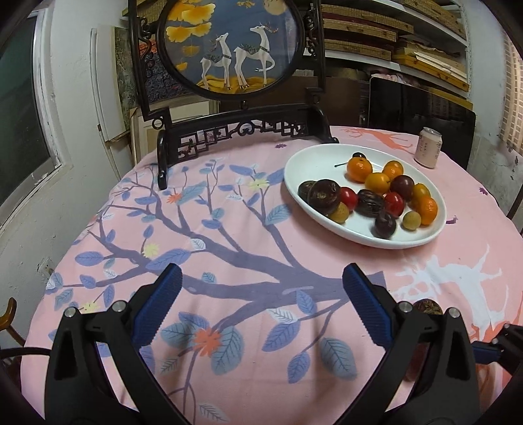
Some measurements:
1. With the camera looking straight north, which compass direction, west or east, leads from the dark brown wrinkled fruit at pixel (x=324, y=194) toward the round deer painting?
Options: east | west
west
2. If a box is put right beside the round deer painting on its left-hand side in the picture, is it horizontally closer to the dark brown wrinkled fruit at pixel (x=324, y=194) than the round deer painting is?
Options: yes | no
no
